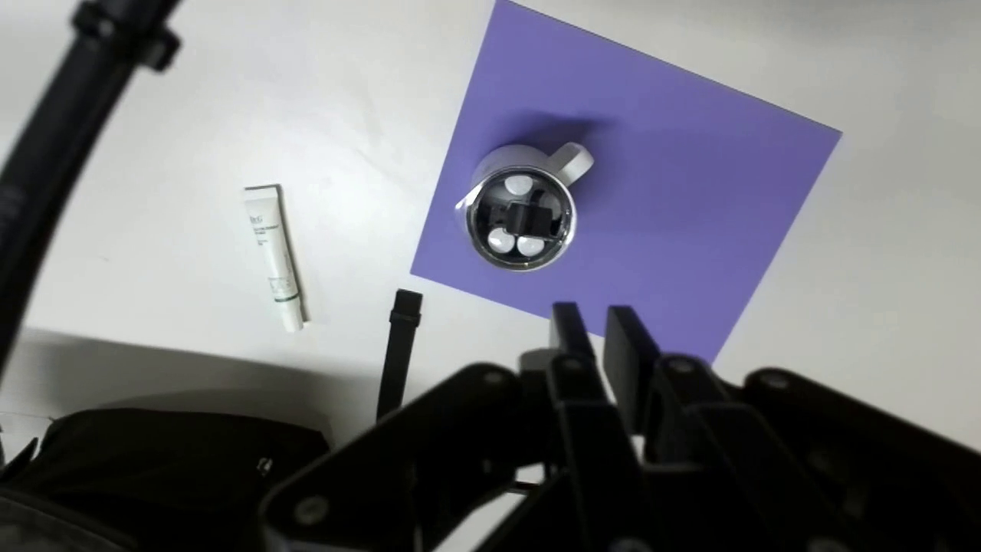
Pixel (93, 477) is 10.2 cm above the table.
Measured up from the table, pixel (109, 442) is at 6.0 cm.
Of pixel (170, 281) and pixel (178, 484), pixel (178, 484) is higher.
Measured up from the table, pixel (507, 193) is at 8.2 cm.
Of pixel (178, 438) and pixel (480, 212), pixel (480, 212) is higher.
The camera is 51.1 cm above the table.
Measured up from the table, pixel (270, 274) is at 1.8 cm.
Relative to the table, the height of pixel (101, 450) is 7.0 cm.
